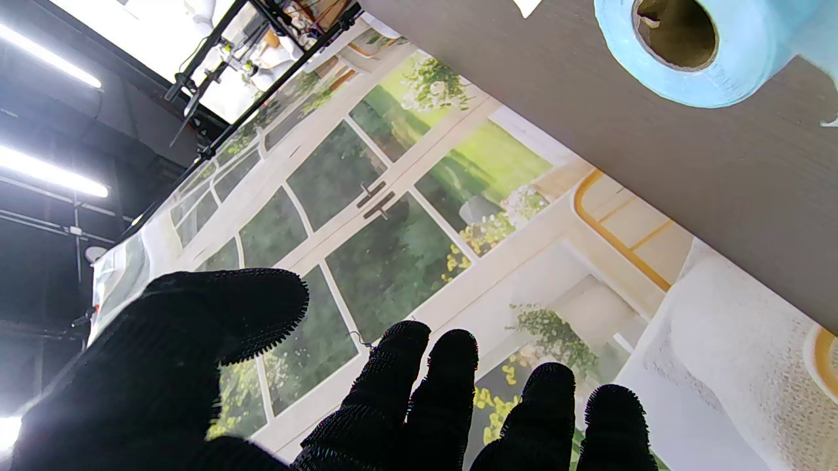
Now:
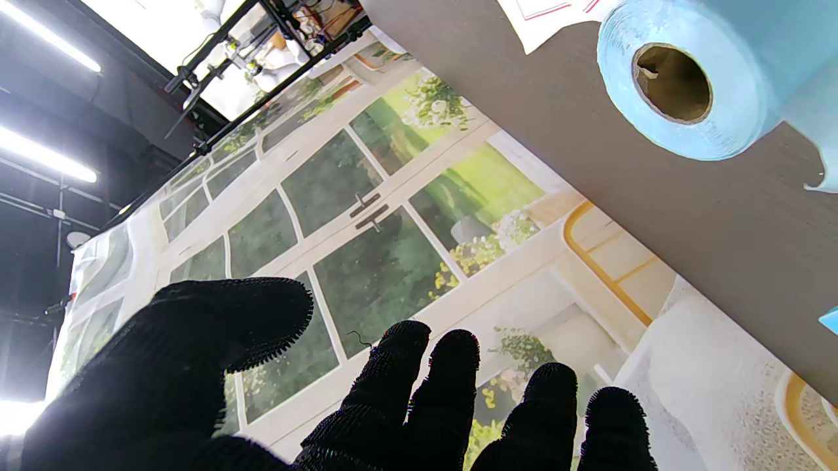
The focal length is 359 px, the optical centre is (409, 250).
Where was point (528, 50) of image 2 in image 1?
[525, 13]
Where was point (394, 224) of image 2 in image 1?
[401, 211]
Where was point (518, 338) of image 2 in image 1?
[535, 313]
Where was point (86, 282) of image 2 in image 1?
[108, 293]
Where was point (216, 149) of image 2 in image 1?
[220, 152]
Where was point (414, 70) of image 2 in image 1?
[409, 54]
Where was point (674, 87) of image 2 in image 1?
[677, 34]
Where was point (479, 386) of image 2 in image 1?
[498, 363]
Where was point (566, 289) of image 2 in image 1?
[580, 261]
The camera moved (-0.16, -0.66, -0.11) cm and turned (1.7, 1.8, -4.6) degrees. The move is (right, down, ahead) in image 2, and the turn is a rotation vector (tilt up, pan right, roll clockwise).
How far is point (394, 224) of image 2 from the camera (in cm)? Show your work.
Same point in image 1: (401, 211)
Lens distortion: small
Corrected for the turn = (401, 211) rotated by (-1.7, -1.8, 4.6) degrees = (392, 221)
Disparity in y = 221 - 224 = -3 px, too small to triangulate
Depth by eye ≈ 61.9 cm
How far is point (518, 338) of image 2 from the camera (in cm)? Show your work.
Same point in image 1: (535, 313)
Lens distortion: small
Corrected for the turn = (535, 313) rotated by (-1.7, -1.8, 4.6) degrees = (517, 333)
Disparity in y = 333 - 338 = -5 px, too small to triangulate
Depth by eye ≈ 44.5 cm
